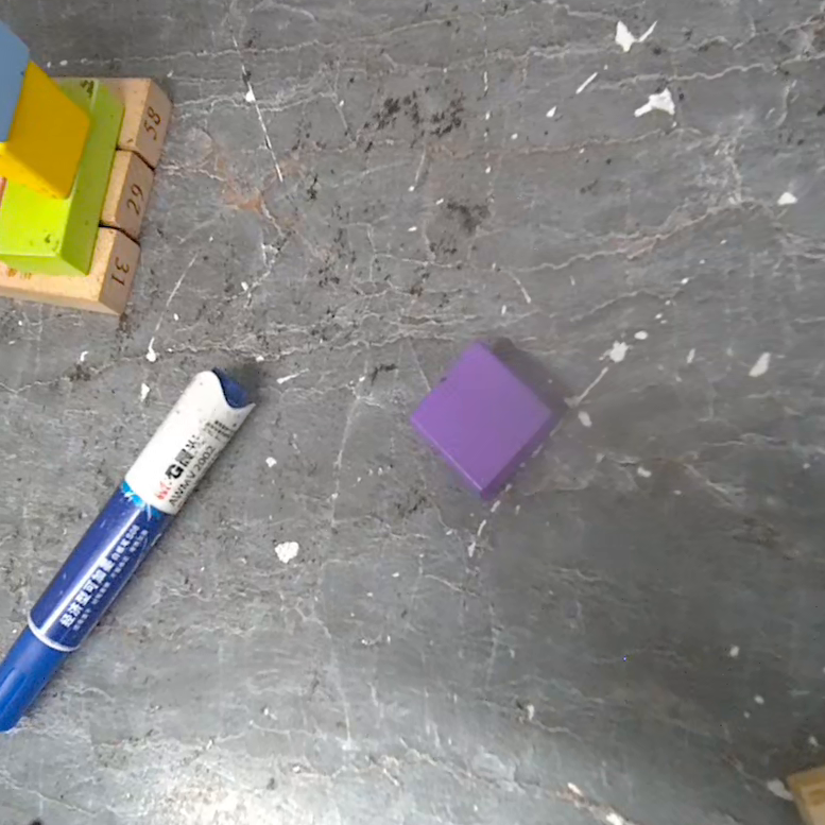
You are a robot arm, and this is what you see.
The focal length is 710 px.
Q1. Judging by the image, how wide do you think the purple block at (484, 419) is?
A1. Approximately 1.2 inches.

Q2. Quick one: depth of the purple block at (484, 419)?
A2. Approximately 7.7 inches.

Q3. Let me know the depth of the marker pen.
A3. Approximately 8.5 inches.

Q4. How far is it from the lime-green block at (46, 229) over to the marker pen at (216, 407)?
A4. Approximately 3.3 inches.

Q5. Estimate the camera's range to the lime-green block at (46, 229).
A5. Approximately 9.2 inches.

